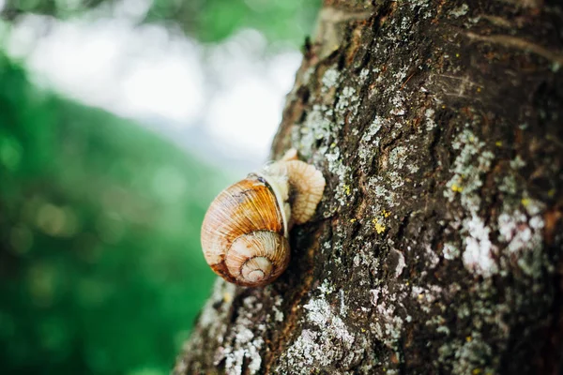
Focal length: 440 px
Prompt: I'm about to grab the snail shell seen at 260,221. How wide is it? Give it in millimetres.
Response: Approximately 32mm.

